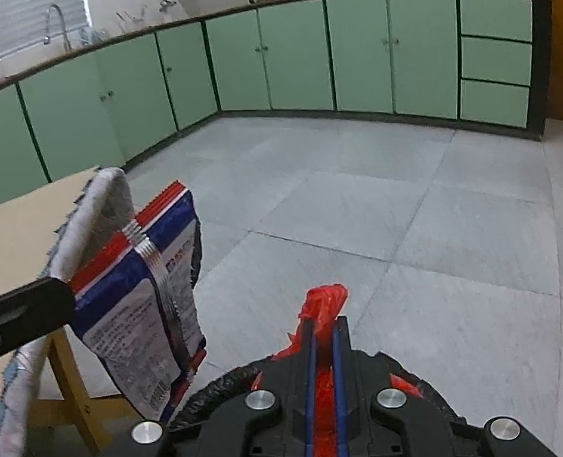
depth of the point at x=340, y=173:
1.53 m.
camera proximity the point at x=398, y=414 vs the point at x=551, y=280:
The point at x=398, y=414.
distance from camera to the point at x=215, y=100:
2.55 m.
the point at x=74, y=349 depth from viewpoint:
0.92 m.
